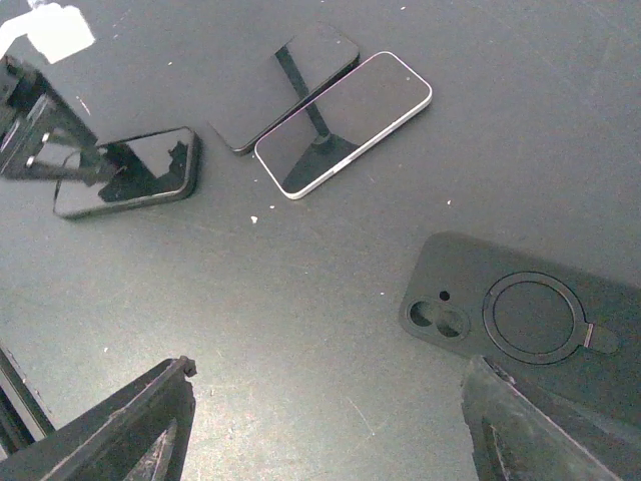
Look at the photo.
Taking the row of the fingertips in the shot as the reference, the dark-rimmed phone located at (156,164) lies above it.
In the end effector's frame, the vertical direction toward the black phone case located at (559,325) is down.
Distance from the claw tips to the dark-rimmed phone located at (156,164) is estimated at 13 inches.
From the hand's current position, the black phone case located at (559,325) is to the right.
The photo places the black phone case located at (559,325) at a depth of 9 inches.
